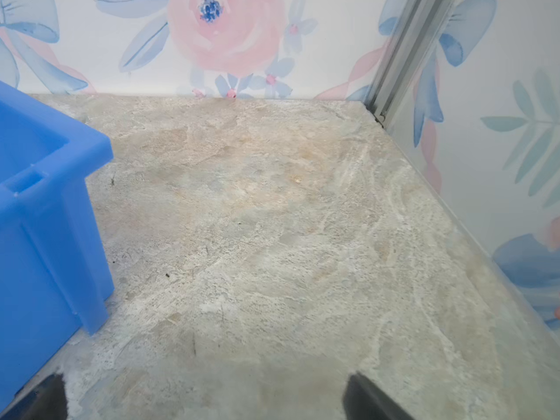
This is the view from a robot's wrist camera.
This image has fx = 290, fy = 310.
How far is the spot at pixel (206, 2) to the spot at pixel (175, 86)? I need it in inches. 4.0
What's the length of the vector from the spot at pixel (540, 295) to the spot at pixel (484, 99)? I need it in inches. 7.3
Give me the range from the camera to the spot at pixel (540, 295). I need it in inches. 12.7
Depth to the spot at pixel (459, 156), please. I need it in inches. 15.6
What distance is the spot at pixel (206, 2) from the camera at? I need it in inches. 13.7
